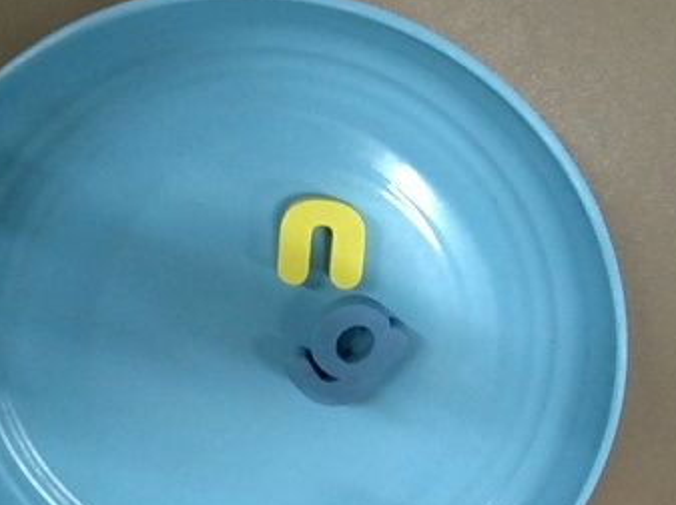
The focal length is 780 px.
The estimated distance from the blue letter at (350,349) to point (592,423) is 7.0 centimeters.
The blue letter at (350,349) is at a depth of 22.0 centimeters.
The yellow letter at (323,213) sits 20.8 centimeters from the camera.
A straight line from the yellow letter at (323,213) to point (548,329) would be 7.1 centimeters long.
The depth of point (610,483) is 23.9 centimeters.
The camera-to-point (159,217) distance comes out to 21.3 centimeters.
